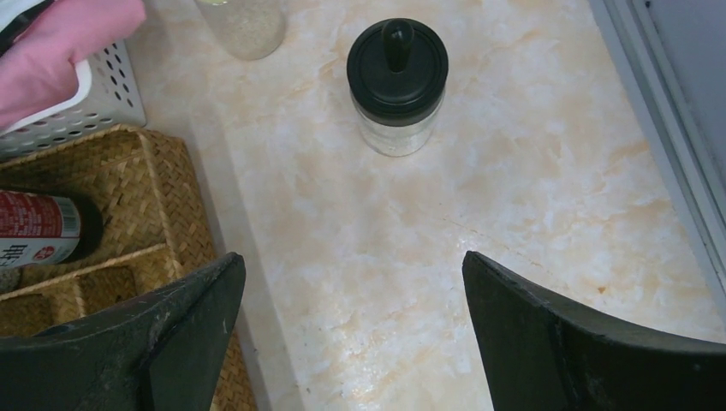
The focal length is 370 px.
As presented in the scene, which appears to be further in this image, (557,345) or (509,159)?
(509,159)

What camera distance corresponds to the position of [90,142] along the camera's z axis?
29.7 cm

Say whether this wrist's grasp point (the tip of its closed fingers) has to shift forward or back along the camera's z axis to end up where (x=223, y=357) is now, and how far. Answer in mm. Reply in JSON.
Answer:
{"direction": "back", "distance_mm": 25}

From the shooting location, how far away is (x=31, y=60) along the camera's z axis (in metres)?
0.250

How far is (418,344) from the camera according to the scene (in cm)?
31.4

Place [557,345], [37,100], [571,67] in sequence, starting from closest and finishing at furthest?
[557,345] < [37,100] < [571,67]

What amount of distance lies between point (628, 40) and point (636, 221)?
0.168m

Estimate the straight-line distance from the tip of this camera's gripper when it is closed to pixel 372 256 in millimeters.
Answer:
176

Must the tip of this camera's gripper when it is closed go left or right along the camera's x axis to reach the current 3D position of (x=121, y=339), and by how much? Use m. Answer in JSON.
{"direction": "left", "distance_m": 0.044}

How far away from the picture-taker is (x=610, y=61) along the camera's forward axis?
0.320 meters

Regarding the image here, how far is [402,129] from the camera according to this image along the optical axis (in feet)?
0.816

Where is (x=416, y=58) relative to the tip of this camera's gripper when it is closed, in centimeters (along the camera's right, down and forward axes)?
(3.5, -10.8, 6.8)

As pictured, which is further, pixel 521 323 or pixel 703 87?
pixel 703 87

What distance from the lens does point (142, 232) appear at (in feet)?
1.120

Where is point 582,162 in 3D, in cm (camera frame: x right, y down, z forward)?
(18.8, -3.9, 31.5)

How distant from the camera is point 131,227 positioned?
343mm

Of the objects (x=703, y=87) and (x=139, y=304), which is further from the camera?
(x=703, y=87)

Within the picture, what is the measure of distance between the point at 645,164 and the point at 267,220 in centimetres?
33.0

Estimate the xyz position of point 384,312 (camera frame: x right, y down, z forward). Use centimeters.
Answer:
(1.8, 9.0, 31.8)

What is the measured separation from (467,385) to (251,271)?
21.0cm

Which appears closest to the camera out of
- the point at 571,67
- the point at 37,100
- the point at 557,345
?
the point at 557,345

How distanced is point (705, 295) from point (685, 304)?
1.7 centimetres

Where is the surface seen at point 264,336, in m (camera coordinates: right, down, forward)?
(-0.088, 0.113, 0.325)

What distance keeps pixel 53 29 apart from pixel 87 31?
0.064 ft

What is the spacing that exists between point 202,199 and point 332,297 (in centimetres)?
14.9

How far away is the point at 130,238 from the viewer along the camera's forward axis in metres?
0.342

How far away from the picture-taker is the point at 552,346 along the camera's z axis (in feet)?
0.264
